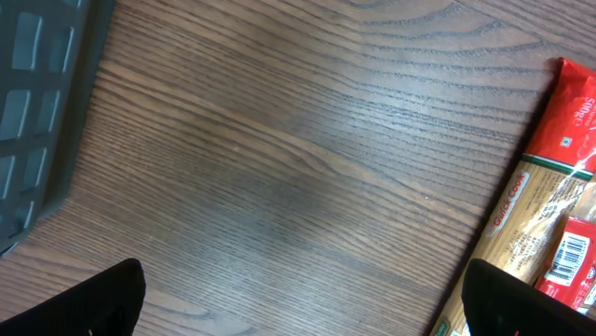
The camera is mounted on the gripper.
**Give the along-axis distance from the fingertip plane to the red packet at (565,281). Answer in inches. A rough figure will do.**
3 in.

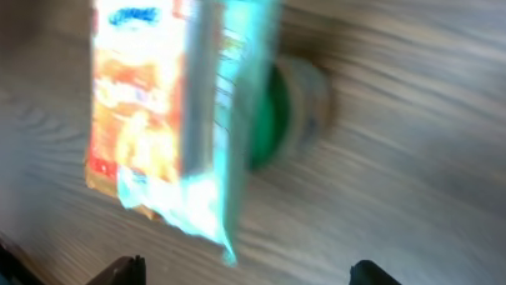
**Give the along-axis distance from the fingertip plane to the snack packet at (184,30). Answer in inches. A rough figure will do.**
3 in.

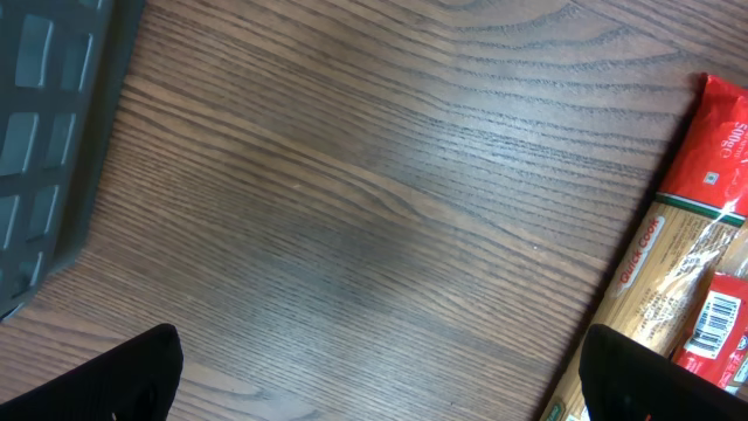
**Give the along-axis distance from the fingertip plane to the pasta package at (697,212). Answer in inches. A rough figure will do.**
4 in.

